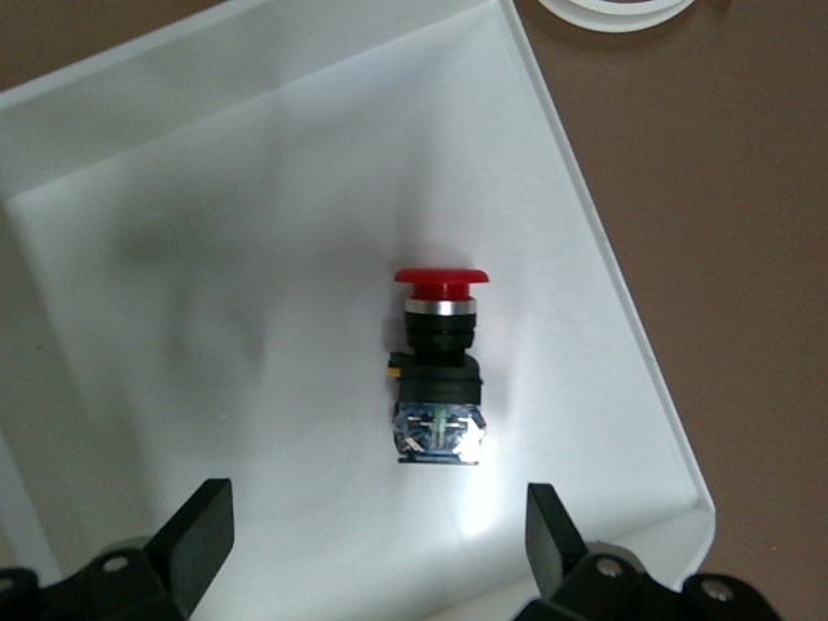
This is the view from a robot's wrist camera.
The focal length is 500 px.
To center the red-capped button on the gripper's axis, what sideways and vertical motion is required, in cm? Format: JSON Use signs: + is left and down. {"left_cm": -1.8, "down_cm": -6.6}
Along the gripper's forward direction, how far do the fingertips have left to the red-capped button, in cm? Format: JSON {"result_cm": 4.3}
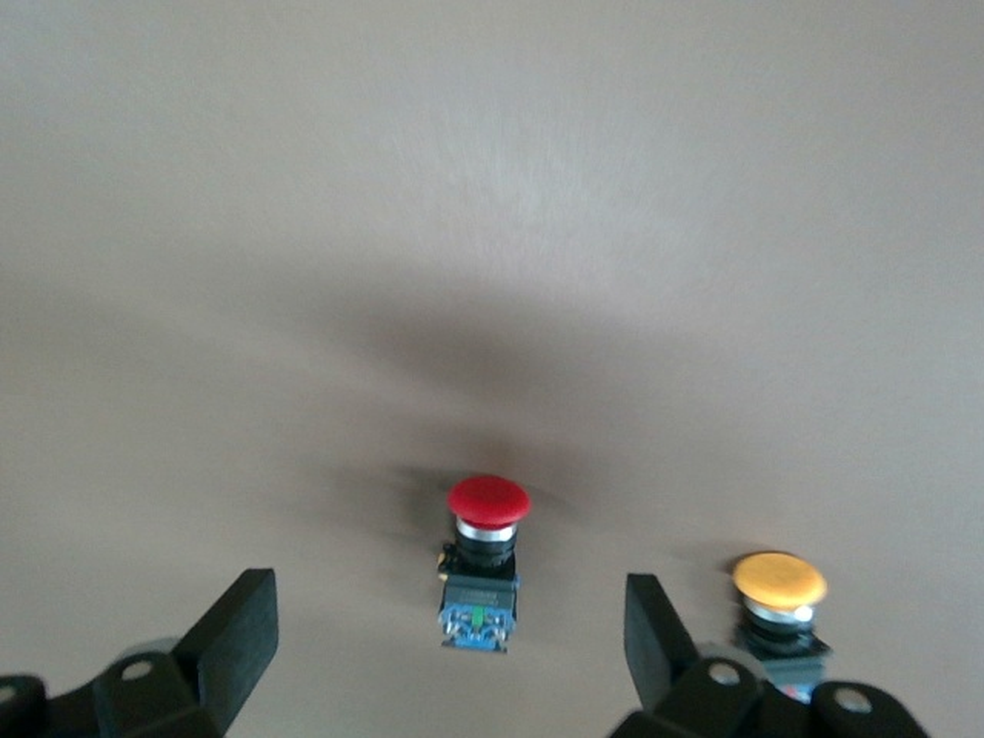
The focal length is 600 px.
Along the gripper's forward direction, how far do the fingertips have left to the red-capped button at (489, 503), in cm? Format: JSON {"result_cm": 11.0}
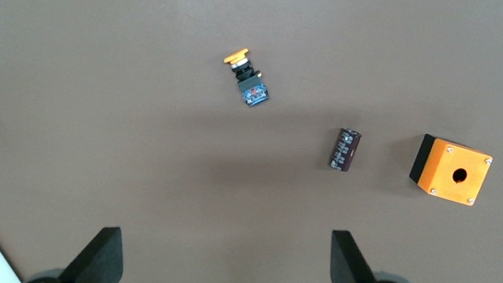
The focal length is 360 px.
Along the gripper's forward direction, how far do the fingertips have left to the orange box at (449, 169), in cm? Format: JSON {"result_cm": 33.0}
